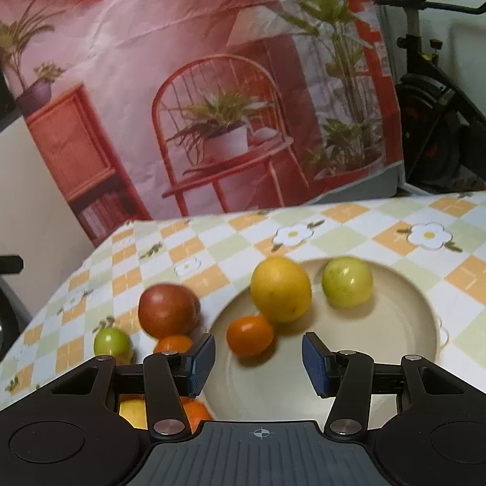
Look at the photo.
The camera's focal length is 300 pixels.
Operator: Looking at the red apple, how wide is it?
Robot: around 2.6 inches
Operator: Estimate the camera's range to the big yellow citrus.
Robot: around 9.8 inches
Operator: Tell me the width of the small orange in the real world.
Robot: around 1.6 inches
Operator: Which of the yellow fruit at (133,412) or the cream plate is the shorter distance from the camera?
Robot: the yellow fruit
Operator: Need depth of the small green fruit at (113,342) from the camera.
Robot: around 11.1 inches
Operator: Where along the depth axis is the red apple, counting from the camera?
Robot: around 11.0 inches
